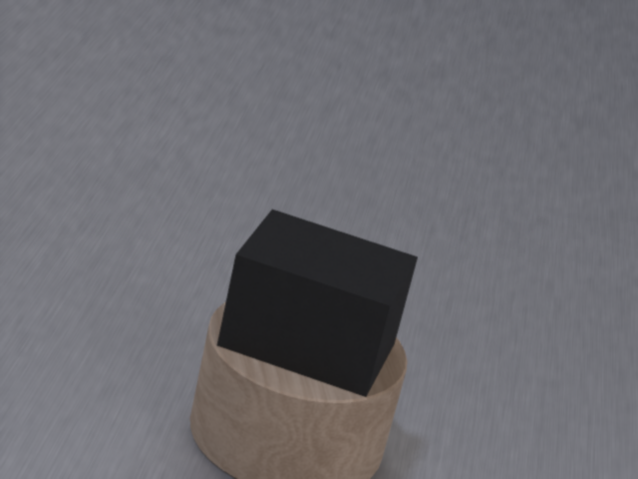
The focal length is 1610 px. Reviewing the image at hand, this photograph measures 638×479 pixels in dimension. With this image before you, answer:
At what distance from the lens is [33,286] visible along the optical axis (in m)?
0.461

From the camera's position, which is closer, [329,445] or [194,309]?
[329,445]

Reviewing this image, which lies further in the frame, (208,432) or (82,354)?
(82,354)

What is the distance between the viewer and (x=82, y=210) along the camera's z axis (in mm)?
506

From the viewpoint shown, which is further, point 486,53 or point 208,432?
point 486,53

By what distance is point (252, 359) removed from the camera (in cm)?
39.6

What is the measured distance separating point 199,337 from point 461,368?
7.7cm

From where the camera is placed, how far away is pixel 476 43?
712mm

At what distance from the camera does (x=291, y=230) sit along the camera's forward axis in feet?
1.321

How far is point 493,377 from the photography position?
46.9cm

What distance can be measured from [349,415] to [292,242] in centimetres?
4.4

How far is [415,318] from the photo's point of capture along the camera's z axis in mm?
489

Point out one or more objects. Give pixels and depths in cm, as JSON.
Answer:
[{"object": "block", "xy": [316, 301], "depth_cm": 38.5}]

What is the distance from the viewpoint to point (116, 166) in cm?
53.7

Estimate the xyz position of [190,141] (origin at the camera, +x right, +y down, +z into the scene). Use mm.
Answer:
(-45, -34, 566)

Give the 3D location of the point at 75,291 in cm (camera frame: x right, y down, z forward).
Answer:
(-7.0, 1.5, 46.3)

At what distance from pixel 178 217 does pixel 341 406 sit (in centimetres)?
14.4

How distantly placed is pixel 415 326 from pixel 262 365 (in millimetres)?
100
